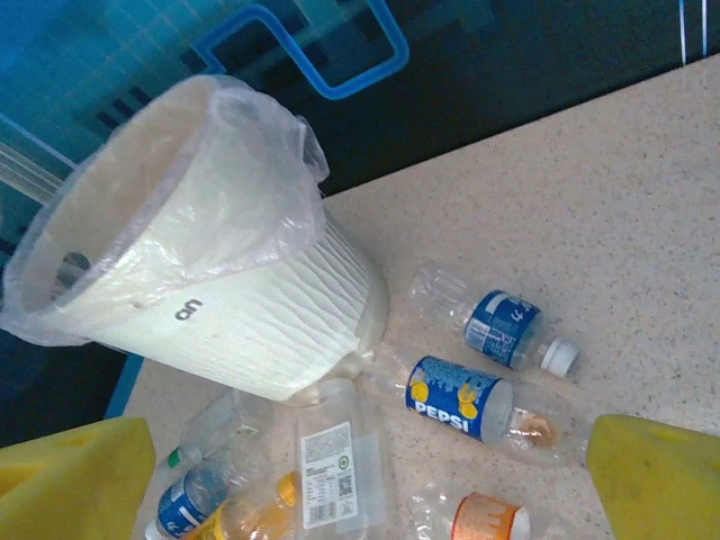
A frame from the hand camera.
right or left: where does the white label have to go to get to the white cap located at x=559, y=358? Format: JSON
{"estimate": "right"}
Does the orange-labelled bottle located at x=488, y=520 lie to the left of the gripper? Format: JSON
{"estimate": false}
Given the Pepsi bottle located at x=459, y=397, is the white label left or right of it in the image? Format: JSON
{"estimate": "left"}
